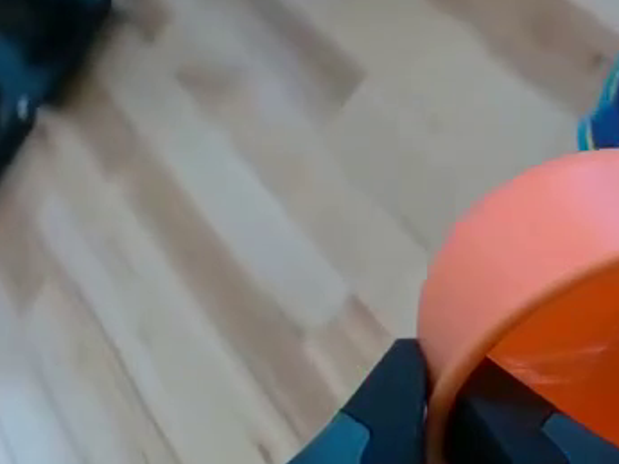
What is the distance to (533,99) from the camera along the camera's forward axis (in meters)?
0.27

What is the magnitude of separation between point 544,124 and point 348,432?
233mm

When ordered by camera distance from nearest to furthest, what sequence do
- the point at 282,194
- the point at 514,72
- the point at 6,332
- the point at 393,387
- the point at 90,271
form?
the point at 393,387
the point at 514,72
the point at 282,194
the point at 90,271
the point at 6,332

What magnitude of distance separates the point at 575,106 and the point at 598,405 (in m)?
0.18

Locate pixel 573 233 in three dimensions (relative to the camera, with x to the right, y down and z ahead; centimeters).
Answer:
(3.8, 0.0, 8.1)

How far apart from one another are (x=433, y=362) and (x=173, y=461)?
309 mm

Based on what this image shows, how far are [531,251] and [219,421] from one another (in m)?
0.29

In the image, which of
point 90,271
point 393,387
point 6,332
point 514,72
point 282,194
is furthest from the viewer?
point 6,332

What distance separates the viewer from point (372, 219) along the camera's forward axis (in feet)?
1.01

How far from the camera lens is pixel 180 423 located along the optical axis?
359mm

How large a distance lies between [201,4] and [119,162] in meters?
0.12

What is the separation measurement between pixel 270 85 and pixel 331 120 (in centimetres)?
5.6

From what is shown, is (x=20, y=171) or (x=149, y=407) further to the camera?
(x=20, y=171)

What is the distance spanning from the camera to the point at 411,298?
0.937 feet

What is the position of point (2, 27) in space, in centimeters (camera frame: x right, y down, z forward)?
(-21.3, -14.3, 44.0)

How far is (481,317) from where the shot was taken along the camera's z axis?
0.08 m

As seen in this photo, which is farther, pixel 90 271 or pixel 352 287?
pixel 90 271

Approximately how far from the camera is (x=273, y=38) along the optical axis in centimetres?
37.1

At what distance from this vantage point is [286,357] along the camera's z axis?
32.3 centimetres

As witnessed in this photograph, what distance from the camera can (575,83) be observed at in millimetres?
257

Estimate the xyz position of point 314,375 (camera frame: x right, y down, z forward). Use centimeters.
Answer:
(0.3, 7.7, 31.0)

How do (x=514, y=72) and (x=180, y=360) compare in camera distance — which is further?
(x=180, y=360)

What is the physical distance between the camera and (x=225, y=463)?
13.13 inches
